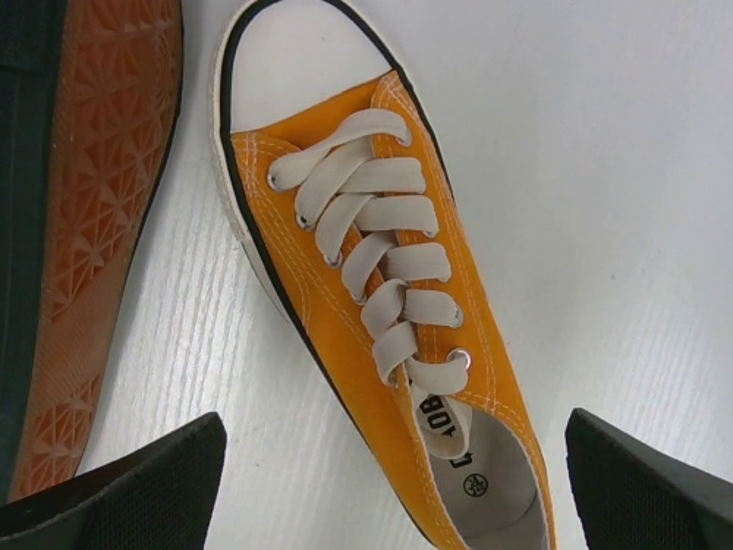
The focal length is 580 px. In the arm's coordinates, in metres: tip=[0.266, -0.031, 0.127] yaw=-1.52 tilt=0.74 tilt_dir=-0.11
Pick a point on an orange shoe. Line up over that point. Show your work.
Orange shoe: at (389, 320)
Where the gripper would land: (365, 374)
Offset right in the image: about 0.007 m
Offset up in the image: about 0.022 m
Image right, in the arm's axes = (cos(yaw), sin(yaw)) = (cos(-1.52), sin(-1.52)) = (0.051, -0.999)
Image up, in the arm's axes = (-sin(yaw), cos(yaw)) = (0.999, 0.051)
Move = offset right * image right + offset up * image up = 0.007 * (0.051, -0.999) + 0.022 * (0.999, 0.051) = (0.022, -0.006) m
New position = tip + move = (0.266, -0.031) + (0.022, -0.006) = (0.288, -0.037) m
Distance to move = sqrt(0.022^2 + (-0.006)^2) = 0.023 m
Lined up to begin with (within 0.02 m)? 0.023 >= 0.02, so no
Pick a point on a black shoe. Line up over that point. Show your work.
Black shoe: at (52, 245)
Where the gripper would land: (365, 374)
Offset right in the image: about -0.095 m
Offset up in the image: about 0.046 m
Image right, in the arm's axes = (cos(yaw), sin(yaw)) = (cos(-1.52), sin(-1.52)) = (0.051, -0.999)
Image up, in the arm's axes = (-sin(yaw), cos(yaw)) = (0.999, 0.051)
Move = offset right * image right + offset up * image up = -0.095 * (0.051, -0.999) + 0.046 * (0.999, 0.051) = (0.041, 0.097) m
New position = tip + move = (0.266, -0.031) + (0.041, 0.097) = (0.307, 0.066) m
Distance to move = sqrt(0.041^2 + 0.097^2) = 0.105 m
Lined up to begin with (within 0.02 m)? 0.105 >= 0.02, so no
